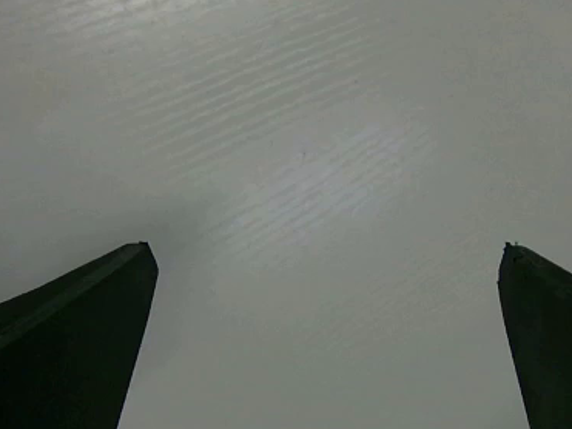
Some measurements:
Prompt: Tell me if the spot at pixel (557, 82) is farther away than the spot at pixel (85, 369). Answer yes or no.
Response: Yes

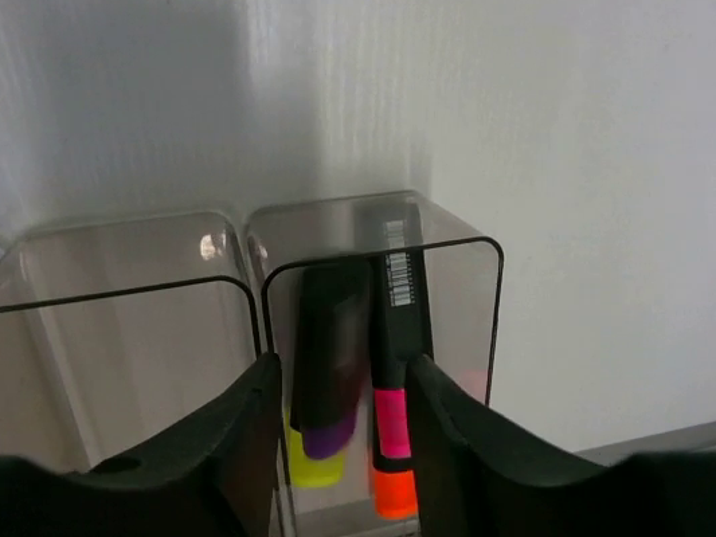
Prompt: Tell me if the spot at pixel (445, 216) is farther away than the spot at pixel (7, 35). Answer yes or no.
Response: Yes

